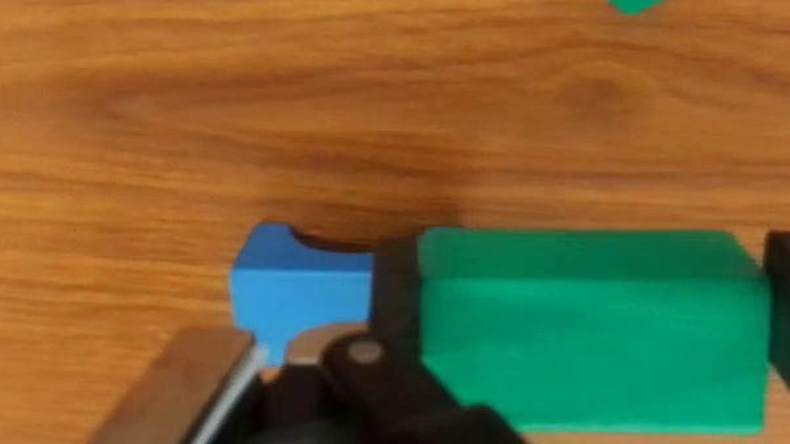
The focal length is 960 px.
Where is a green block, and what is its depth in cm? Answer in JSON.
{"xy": [593, 328], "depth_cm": 16.2}
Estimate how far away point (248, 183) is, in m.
0.27
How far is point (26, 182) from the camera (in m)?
0.27
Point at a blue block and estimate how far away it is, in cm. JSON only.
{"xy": [298, 285], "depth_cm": 24.4}
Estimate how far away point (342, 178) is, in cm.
26.6
